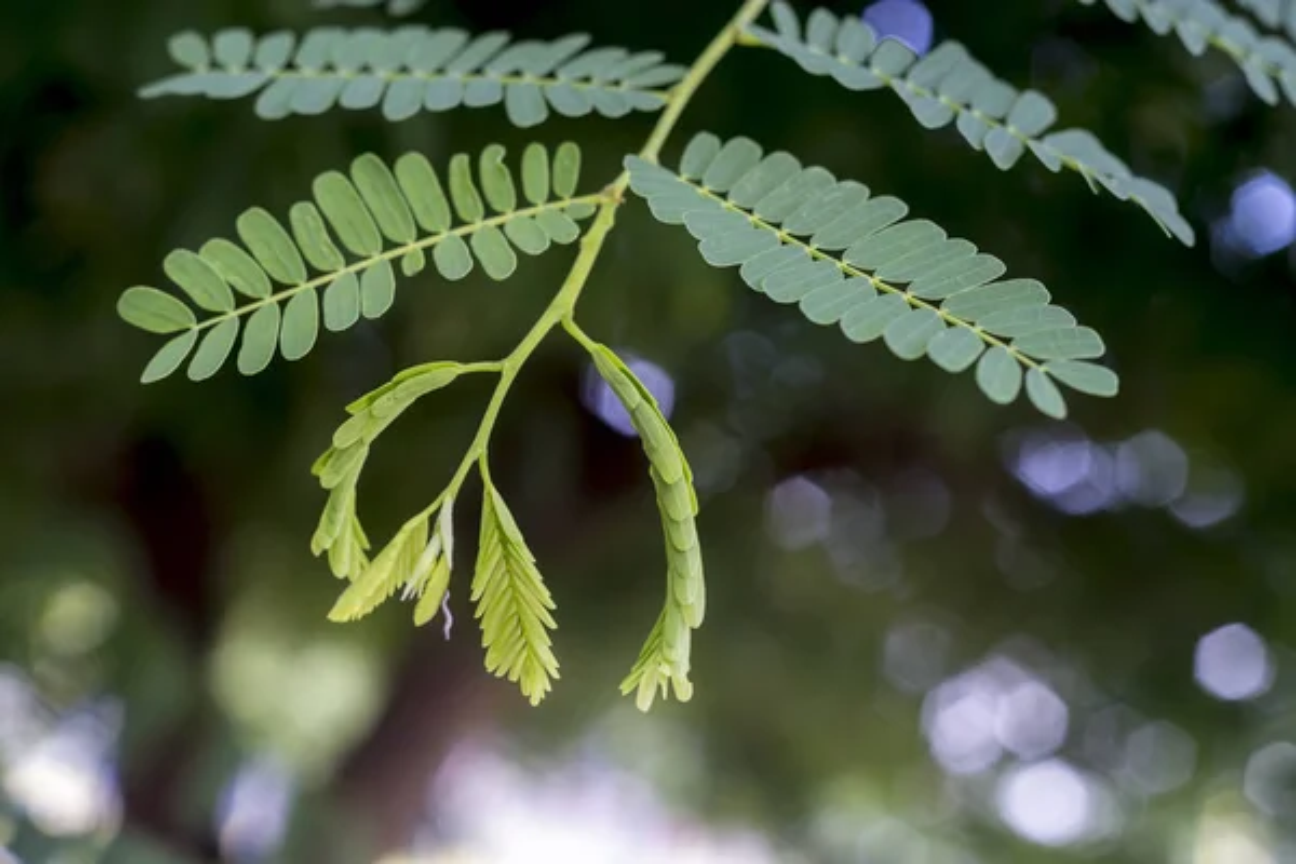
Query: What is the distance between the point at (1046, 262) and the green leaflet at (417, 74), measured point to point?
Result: The point at (1046, 262) and the green leaflet at (417, 74) are 18.4cm apart.
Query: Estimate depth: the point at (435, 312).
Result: From where the picture was taken, the point at (435, 312) is about 44.1cm away.
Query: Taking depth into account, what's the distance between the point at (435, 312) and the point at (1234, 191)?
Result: The straight-line distance between the point at (435, 312) and the point at (1234, 191) is 20.4cm.
